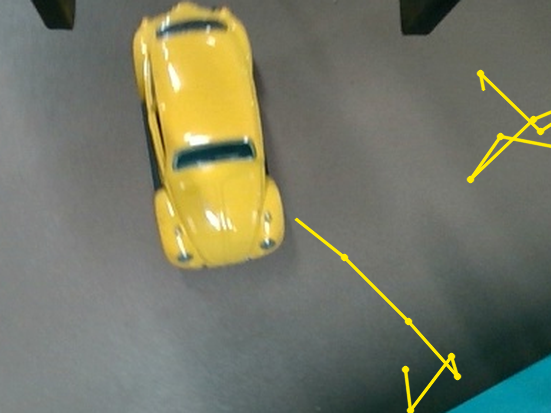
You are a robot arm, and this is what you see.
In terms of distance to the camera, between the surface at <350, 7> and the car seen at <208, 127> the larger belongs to the surface at <350, 7>.
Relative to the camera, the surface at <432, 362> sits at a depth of twenty-three centimetres.
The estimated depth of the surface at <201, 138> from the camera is twenty centimetres.
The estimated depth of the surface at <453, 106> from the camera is twenty-five centimetres.
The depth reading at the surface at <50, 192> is twenty-one centimetres.
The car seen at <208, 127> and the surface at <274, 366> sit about nine centimetres from each other.
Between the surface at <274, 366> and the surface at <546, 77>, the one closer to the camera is the surface at <274, 366>.
